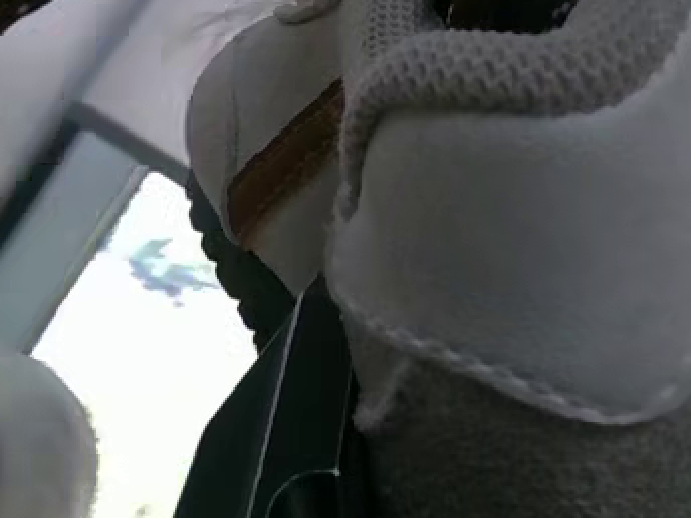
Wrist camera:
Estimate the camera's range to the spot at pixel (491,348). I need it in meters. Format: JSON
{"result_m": 0.061}
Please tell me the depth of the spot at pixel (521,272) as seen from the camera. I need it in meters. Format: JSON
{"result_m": 0.059}
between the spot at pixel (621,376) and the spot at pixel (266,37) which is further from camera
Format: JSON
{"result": "spot at pixel (266,37)"}
